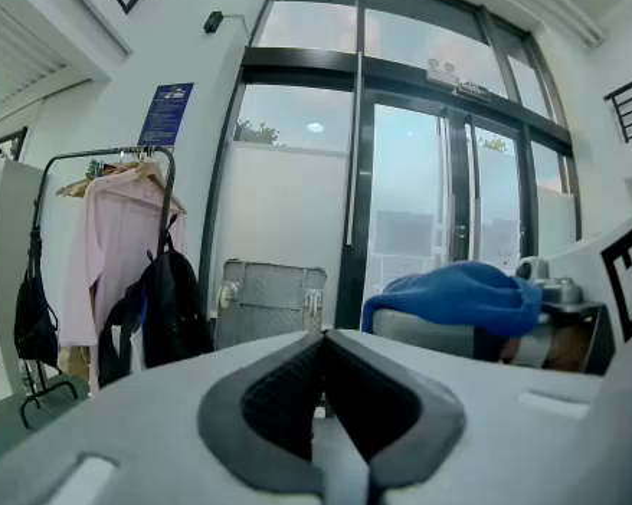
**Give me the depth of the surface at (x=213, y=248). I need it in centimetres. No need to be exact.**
143cm

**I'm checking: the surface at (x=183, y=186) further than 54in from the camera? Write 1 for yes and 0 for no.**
0

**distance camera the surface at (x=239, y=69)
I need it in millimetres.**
1301mm

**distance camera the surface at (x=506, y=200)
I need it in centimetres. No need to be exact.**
144cm

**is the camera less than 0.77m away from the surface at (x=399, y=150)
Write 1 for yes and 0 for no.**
0

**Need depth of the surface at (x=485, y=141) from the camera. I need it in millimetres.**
1428mm

